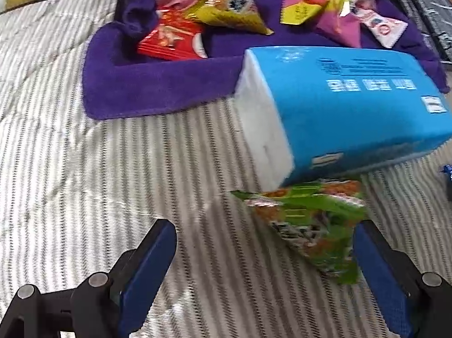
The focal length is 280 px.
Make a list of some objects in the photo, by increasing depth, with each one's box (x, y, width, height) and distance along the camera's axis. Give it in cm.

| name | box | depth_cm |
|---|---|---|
| green snack packet | [231, 180, 135, 104] | 13.6 |
| red snack packet | [137, 9, 70, 51] | 20.1 |

